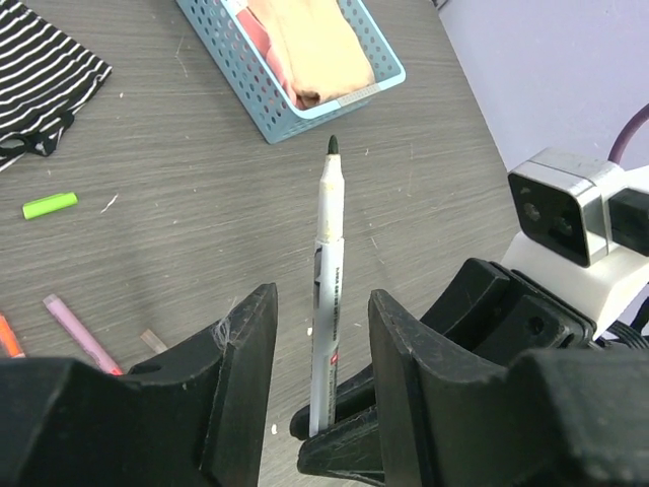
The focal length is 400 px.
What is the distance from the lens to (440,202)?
0.62m

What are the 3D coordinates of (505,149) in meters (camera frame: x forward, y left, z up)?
(0.781, -0.357, 0.188)

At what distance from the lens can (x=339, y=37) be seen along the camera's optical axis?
1.668 feet

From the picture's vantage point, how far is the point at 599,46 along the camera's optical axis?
639 millimetres

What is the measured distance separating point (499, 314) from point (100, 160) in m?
0.38

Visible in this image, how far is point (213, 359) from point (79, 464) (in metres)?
0.04

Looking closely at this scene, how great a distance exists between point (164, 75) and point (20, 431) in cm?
48.5

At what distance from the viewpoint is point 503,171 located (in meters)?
0.74

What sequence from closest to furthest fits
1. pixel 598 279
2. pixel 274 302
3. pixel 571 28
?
1. pixel 274 302
2. pixel 598 279
3. pixel 571 28

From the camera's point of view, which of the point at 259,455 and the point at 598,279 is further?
the point at 598,279

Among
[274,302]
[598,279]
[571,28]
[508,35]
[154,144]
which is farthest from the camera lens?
[508,35]

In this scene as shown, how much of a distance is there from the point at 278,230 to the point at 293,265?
0.04 m

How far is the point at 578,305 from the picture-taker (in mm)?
168

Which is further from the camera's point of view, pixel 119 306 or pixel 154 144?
pixel 154 144

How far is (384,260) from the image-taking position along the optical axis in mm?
527

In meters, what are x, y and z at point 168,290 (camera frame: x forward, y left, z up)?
(0.378, 0.149, -0.043)

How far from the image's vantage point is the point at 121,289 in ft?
1.17

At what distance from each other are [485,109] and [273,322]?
81.7cm

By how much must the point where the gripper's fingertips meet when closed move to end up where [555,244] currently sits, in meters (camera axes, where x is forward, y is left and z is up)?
(0.030, -0.107, 0.017)

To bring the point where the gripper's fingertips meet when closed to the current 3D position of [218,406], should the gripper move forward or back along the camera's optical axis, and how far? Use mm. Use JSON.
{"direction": "back", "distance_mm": 78}

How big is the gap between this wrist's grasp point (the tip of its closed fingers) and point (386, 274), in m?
0.38

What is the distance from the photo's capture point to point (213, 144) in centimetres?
44.9

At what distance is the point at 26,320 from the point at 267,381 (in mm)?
294

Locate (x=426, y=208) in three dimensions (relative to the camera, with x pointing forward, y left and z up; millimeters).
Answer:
(600, -153, 55)

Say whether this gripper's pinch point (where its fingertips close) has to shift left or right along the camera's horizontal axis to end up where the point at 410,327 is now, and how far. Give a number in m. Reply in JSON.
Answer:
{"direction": "right", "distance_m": 0.024}

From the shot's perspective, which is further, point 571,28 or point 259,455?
point 571,28

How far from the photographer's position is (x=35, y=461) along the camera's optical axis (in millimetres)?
33
